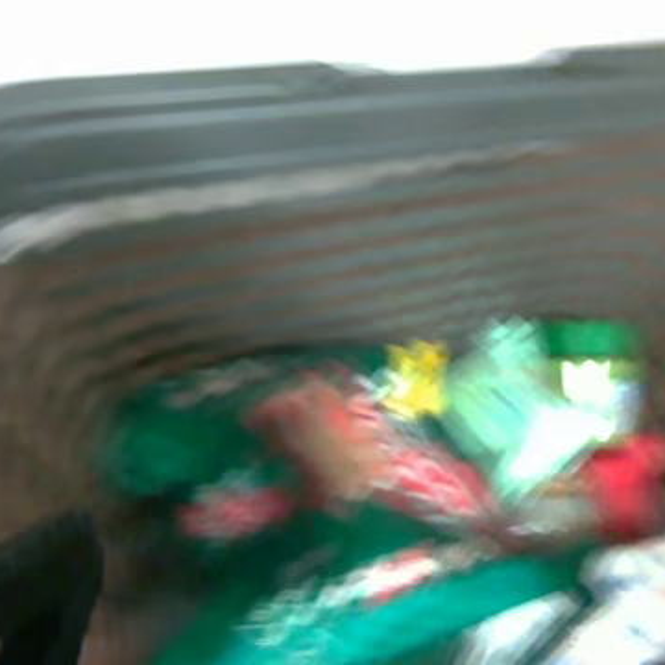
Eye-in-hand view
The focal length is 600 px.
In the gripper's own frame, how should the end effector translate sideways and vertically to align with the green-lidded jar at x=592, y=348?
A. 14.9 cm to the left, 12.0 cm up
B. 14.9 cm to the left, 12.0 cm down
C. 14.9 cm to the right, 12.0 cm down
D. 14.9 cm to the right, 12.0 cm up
C. 14.9 cm to the right, 12.0 cm down

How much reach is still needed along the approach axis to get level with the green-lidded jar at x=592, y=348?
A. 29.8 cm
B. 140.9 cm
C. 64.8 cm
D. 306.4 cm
A. 29.8 cm

